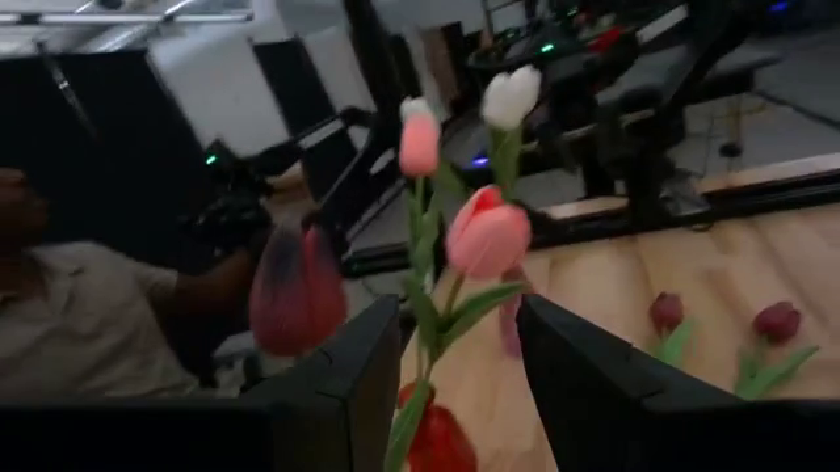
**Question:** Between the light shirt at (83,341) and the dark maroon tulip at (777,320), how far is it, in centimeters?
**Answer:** 95.7

